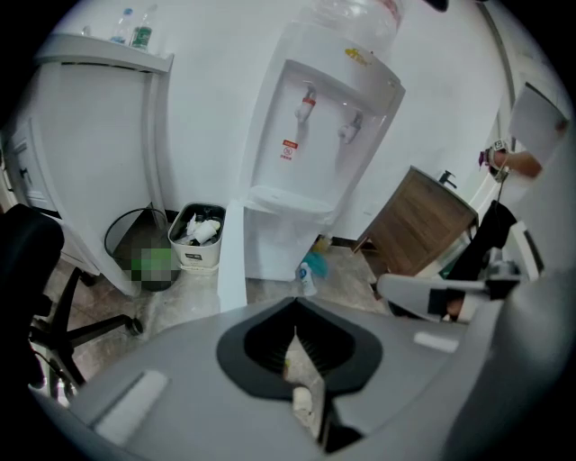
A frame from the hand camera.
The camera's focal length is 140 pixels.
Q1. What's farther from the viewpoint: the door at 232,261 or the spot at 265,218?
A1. The spot at 265,218

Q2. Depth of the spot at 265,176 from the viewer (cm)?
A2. About 31.5 cm

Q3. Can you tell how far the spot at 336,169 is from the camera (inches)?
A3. About 12.6 in

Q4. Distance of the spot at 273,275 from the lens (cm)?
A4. About 60.7 cm

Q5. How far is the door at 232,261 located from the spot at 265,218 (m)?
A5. About 0.188 m

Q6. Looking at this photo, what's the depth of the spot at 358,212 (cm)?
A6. About 78.8 cm

